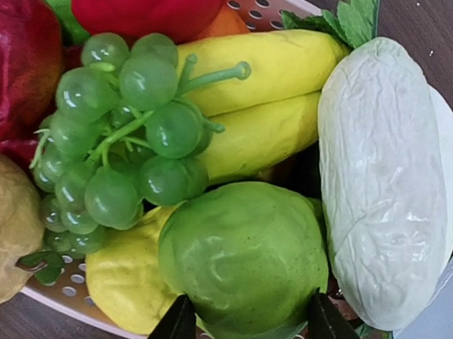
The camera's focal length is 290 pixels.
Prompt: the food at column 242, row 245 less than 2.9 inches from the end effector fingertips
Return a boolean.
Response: True

